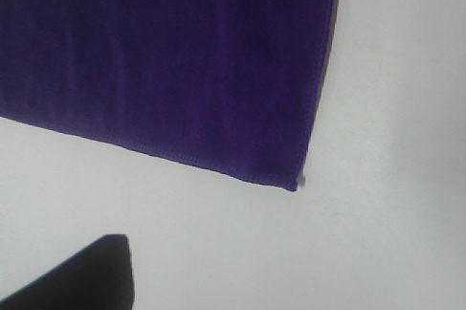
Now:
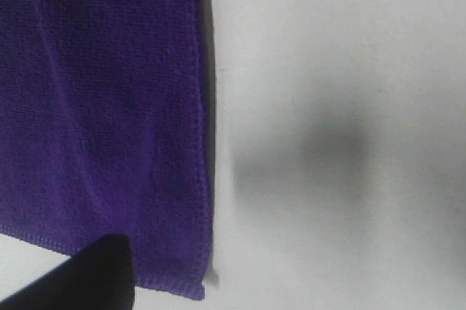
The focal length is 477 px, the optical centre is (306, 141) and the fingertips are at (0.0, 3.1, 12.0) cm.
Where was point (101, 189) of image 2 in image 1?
[233, 117]
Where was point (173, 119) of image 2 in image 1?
[300, 70]
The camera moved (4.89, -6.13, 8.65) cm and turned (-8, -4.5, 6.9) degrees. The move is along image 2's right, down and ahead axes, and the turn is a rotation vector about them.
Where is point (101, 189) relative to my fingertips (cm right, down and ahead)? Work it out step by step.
In image 1: (233, 117)
Lens distortion: small
Corrected for the turn = (233, 117) rotated by (8, 4.5, -6.9) degrees = (264, 57)
Disparity in x = 264 - 101 = 163 px
Pixels from centre = 264 - 306 = -42 px
Depth = (focal length * move right - pixels from centre * move ahead) / disparity = (477 * 4.89 - (-42) * 8.65) / 163 = (2332.53 - (-363.3)) / 163 = 2695.83 / 163 = 16.5 cm
Right of the camera = (x - centre x) * depth / focal length = (101 - 306) * 16.5 / 477 = -7.1 cm
Down from the camera = (y - centre y) * depth / focal length = (189 - 141) * 16.5 / 477 = 1.7 cm
Offset = (right, down, depth) - fingertips = (-7.1, 1.7, 16.5) - (0.0, 3.1, 12.0) = (-7.1, -1.4, 4.5) cm
Between the fingers? no
